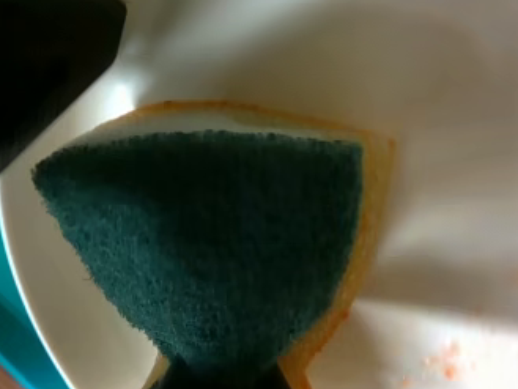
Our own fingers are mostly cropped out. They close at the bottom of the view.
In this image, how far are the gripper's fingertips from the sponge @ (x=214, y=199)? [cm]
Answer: 3.9
